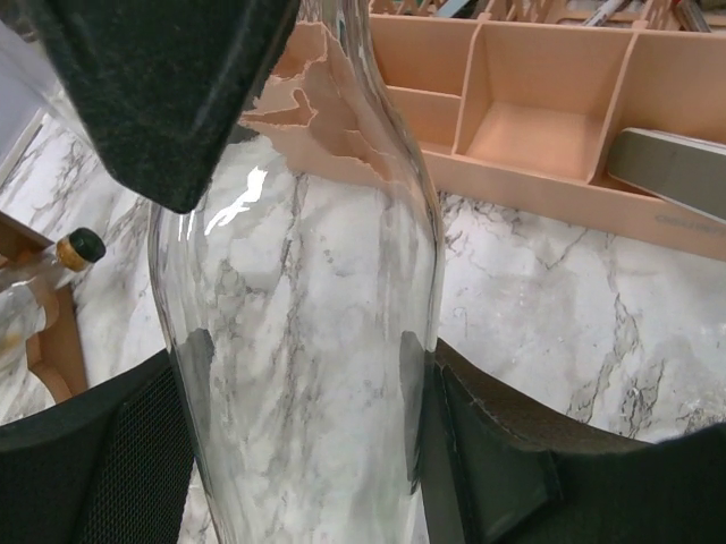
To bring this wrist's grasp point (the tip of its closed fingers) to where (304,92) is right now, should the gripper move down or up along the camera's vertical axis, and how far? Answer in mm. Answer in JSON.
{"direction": "up", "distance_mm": 51}

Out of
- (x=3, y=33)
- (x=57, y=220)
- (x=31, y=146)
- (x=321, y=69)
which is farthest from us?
(x=31, y=146)

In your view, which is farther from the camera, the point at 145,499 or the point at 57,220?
the point at 57,220

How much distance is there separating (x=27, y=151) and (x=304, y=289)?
0.621 m

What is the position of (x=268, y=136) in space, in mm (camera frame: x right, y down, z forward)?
(-16, -22, 79)

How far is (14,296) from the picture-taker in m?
0.386

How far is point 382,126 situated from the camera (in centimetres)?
8.9

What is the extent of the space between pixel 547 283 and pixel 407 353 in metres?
0.223

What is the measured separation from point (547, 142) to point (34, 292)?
0.402 metres

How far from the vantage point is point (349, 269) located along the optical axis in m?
0.086

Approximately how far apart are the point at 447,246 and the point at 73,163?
1.382ft

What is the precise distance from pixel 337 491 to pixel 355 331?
0.036 metres

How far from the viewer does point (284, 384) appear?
0.089m

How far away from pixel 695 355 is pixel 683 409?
0.030 m

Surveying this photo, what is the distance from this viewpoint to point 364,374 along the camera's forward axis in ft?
0.309

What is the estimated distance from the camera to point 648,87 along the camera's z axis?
0.271 metres

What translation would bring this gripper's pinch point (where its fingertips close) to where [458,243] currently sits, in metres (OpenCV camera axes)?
(0.079, -0.040, 0.180)

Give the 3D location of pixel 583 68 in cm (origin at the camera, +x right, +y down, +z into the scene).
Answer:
(12.3, -11.4, 28.1)

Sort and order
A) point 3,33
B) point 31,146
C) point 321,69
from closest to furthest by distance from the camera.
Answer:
point 321,69
point 3,33
point 31,146

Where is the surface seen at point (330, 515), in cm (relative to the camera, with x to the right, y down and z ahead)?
(-0.7, 5.1, 10.2)

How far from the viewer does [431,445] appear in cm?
11.9

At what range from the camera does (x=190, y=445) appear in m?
0.116

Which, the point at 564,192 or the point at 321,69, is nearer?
the point at 321,69

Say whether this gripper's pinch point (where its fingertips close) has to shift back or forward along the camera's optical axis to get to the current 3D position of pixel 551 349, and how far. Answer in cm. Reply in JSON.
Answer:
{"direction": "forward", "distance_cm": 13.4}

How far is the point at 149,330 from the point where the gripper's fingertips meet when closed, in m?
0.275

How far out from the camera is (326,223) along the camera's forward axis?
3.28 inches

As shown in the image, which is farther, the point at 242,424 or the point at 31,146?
the point at 31,146
